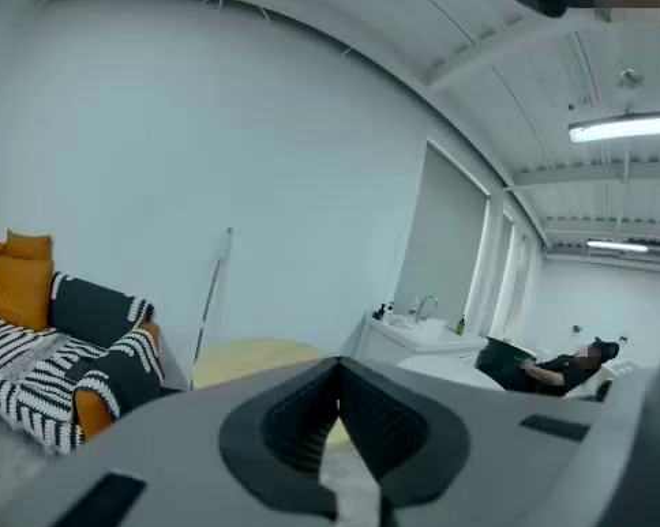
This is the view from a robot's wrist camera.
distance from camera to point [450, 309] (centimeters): 224
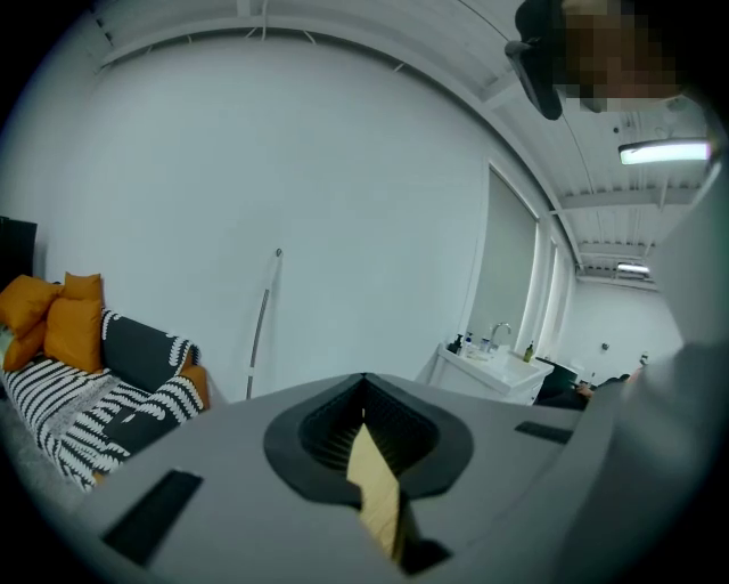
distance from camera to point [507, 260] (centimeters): 148
